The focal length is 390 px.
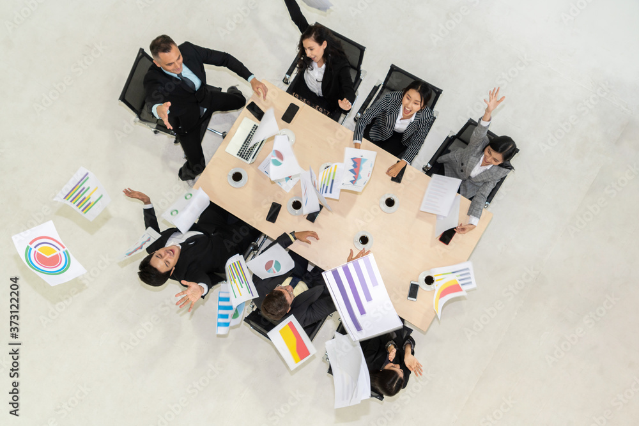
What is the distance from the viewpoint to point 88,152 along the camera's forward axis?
3.22 meters

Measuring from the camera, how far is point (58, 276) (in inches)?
94.3

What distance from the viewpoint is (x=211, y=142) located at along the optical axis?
3.30m

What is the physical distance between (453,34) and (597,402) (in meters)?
3.30

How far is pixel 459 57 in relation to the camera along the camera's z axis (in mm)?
3344

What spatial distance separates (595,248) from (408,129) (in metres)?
1.98

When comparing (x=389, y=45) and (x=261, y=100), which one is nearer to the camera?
(x=261, y=100)

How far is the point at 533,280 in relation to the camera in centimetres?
321

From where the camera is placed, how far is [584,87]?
3324 mm

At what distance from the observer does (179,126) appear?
2.71m

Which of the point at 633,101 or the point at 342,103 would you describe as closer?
the point at 342,103

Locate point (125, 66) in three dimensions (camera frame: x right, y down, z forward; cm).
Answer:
(-166, -126, 329)

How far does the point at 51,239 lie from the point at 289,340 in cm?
157

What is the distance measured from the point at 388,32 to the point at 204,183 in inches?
83.1

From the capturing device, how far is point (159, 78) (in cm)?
240

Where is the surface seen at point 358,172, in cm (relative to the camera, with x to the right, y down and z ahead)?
(24, -26, 244)

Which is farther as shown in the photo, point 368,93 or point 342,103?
point 368,93

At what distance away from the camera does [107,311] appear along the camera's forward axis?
3148 millimetres

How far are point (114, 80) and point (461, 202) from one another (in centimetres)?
298

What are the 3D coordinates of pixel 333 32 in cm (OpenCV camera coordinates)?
(9, -118, 252)

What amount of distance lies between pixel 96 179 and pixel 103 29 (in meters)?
1.72
